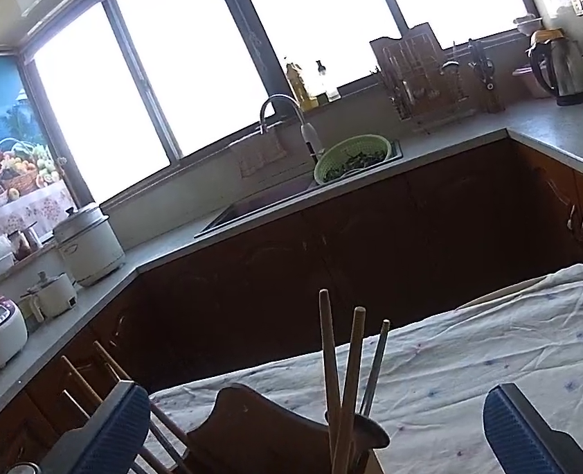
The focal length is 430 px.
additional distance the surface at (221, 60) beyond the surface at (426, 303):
0.6 metres.
